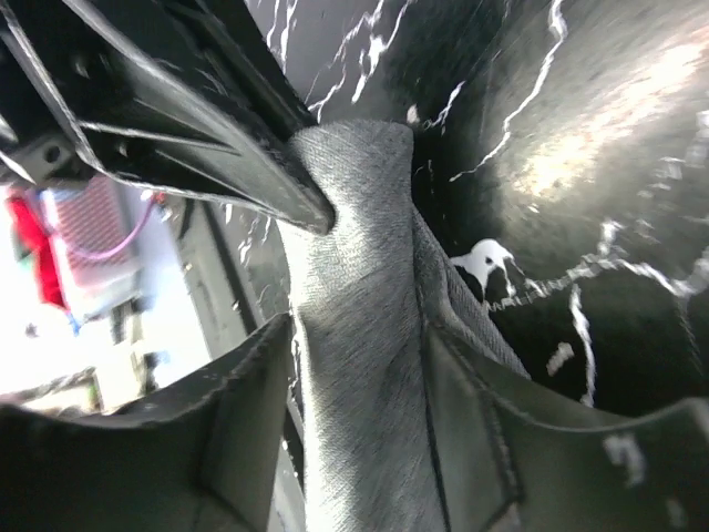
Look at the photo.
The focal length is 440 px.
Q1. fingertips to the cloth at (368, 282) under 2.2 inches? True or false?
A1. true

